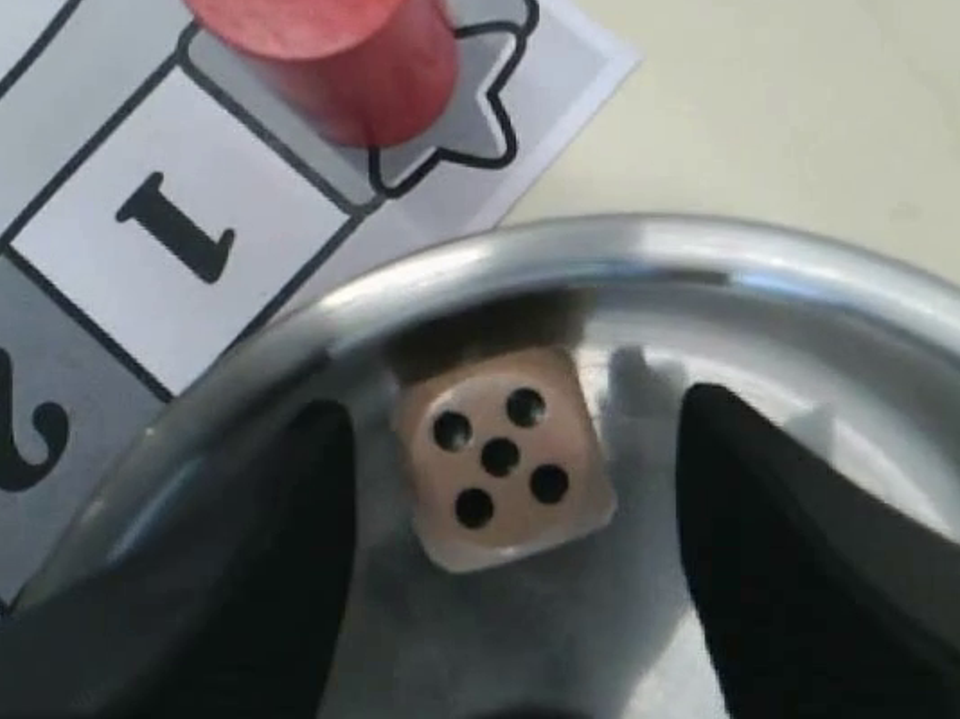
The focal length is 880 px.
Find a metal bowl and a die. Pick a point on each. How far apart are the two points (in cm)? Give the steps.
Metal bowl: at (899, 376), depth ≈ 13.7 cm
Die: at (511, 484), depth ≈ 12.9 cm
Difference across the image ≈ 6.1 cm
Depth difference = 13.7 - 12.9 = 0.8 cm
Distance = √(difference across the image² + depth difference²) = √(6.1² + 0.8²) = 6.2 cm
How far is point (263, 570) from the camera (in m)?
0.079
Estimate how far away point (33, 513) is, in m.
0.160
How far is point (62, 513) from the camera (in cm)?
16.0
